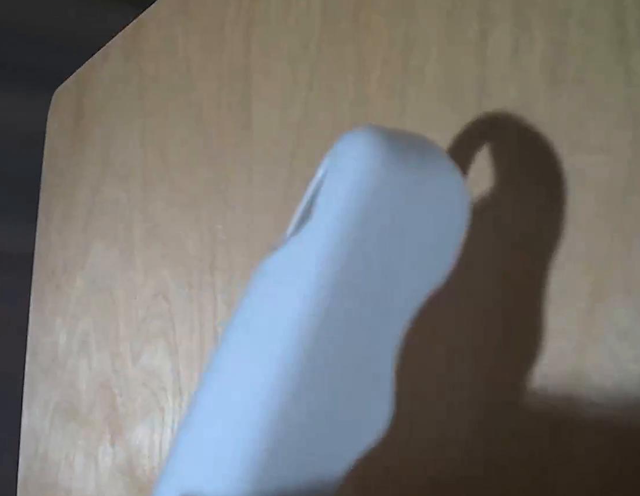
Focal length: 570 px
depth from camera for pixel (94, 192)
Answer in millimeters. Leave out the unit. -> 266
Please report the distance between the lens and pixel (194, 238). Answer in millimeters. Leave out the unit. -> 179
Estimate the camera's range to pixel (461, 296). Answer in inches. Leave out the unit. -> 4.0
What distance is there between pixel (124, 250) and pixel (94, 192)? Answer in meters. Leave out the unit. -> 0.056
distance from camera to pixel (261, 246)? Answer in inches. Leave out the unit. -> 5.9
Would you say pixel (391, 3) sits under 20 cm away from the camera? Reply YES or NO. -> YES
